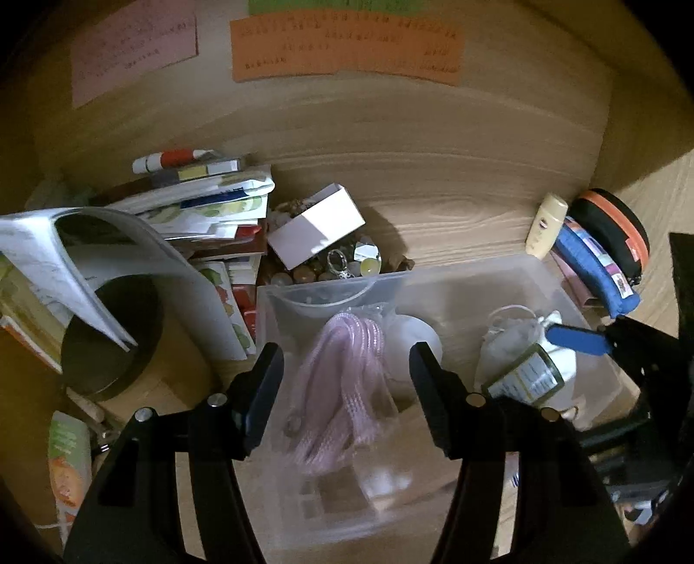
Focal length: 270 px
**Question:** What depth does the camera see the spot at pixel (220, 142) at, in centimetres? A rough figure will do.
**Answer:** 19 centimetres

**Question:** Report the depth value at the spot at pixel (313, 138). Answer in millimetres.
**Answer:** 214 millimetres

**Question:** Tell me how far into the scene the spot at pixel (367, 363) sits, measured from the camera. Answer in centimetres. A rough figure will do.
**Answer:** 15 centimetres

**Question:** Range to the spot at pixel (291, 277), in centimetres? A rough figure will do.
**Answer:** 21 centimetres

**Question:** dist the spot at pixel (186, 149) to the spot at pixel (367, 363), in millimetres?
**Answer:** 226 millimetres

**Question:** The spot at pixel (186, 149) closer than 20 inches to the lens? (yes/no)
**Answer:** yes

